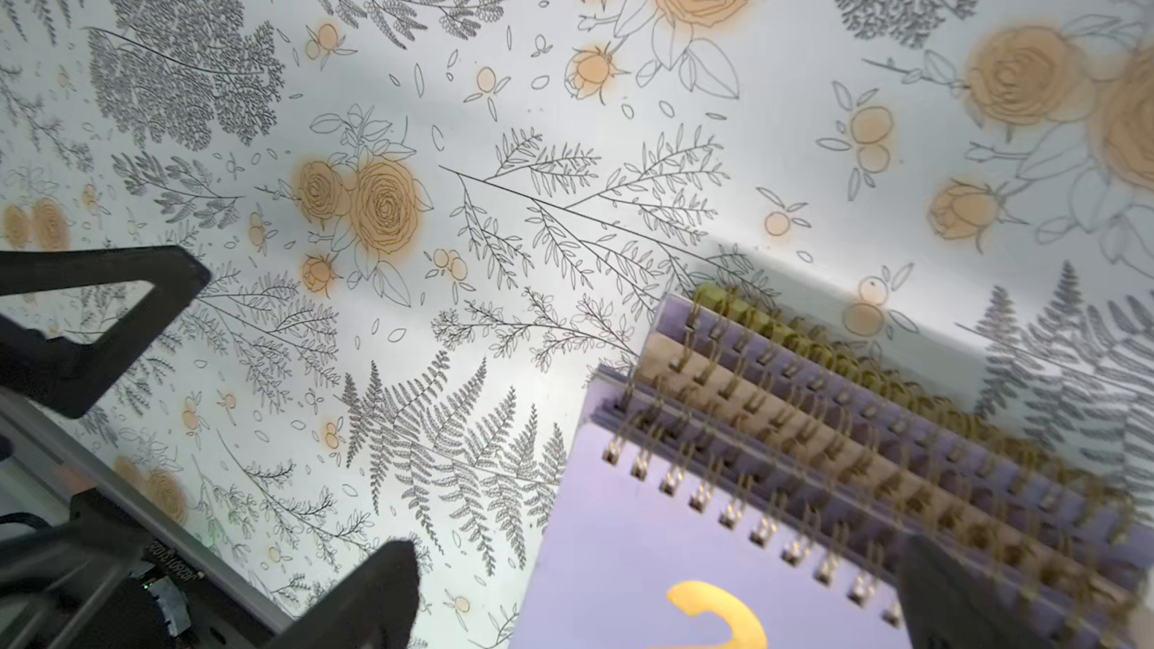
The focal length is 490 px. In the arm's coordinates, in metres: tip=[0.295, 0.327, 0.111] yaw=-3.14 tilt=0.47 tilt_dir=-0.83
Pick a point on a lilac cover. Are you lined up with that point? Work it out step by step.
Lilac cover: pixel (630, 542)
Going straight down, the gripper lands at: (693, 481)
Error right in the picture ≈ -0.017 m
Error up in the picture ≈ -0.019 m
Picture right, in the arm's axes = (cos(yaw), sin(yaw)) = (cos(-3.14), sin(-3.14)) = (-1.000, -0.002)
Picture up, in the arm's axes = (-sin(yaw), cos(yaw)) = (0.002, -1.000)
Move = error right × picture right + error up × picture up = -0.017 × (-1.000, -0.002) + (-0.019) × (0.002, -1.000) = (0.017, 0.019) m
Target = tip + move = (0.295, 0.327) + (0.017, 0.019) = (0.312, 0.346) m
Distance to move = √(0.017² + 0.019²) = 0.025 m
Lined up (within 0.02 m)? 0.025 ≥ 0.02, so no
